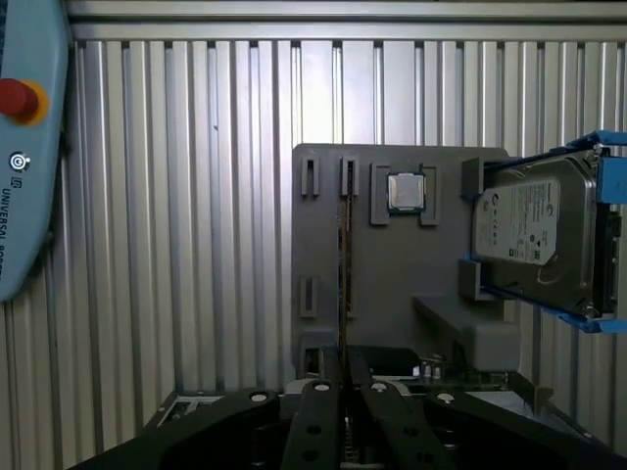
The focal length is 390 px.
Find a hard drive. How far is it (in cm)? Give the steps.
Location: (545, 244)
Edge pixels: (543, 306), (549, 156)
Size in the image = sqrt((549 - 543)^2 + (306 - 156)^2) = 150 px
Physical size ≈ 10.3 cm
Depth = focal length * physical size / size in the image = 390 * 10.3 / 150 = 26.8 cm
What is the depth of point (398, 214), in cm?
36.6
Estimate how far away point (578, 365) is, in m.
0.39
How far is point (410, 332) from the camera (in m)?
0.37
